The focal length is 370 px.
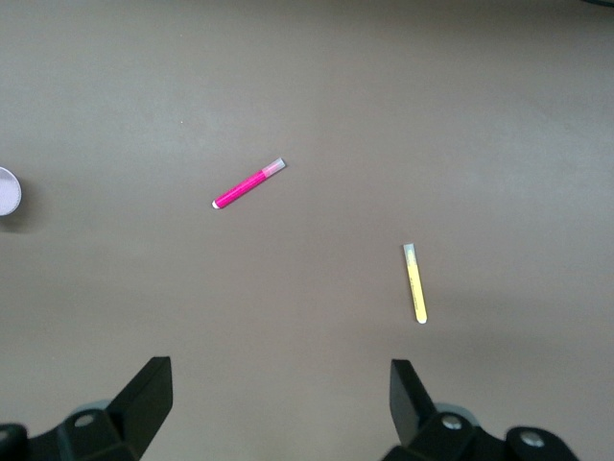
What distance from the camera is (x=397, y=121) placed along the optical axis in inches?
23.08

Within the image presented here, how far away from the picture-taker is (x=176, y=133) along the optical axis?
603 millimetres

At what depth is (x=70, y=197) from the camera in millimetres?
620

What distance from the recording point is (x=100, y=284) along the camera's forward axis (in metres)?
0.63

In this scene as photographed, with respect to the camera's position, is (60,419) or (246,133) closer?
(246,133)

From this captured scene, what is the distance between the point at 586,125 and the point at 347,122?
373mm

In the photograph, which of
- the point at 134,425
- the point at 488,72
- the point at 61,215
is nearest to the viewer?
the point at 134,425

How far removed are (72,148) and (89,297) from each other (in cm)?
25.3

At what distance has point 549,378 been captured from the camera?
0.62 meters

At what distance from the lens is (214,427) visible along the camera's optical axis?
0.65m

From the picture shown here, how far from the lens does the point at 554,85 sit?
57.1 cm

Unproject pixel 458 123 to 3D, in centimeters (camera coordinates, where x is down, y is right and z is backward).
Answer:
(-17.1, 23.4, -58.3)

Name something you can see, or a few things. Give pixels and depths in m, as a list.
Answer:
- yellow pen [415,284]: 0.605 m
- magenta pen [247,185]: 0.600 m

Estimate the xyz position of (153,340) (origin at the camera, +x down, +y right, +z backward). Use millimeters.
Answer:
(187, -270, -638)

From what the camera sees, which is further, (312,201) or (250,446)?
(250,446)

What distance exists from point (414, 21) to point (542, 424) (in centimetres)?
69.5

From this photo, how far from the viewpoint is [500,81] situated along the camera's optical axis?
574 millimetres

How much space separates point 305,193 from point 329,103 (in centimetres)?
14.8
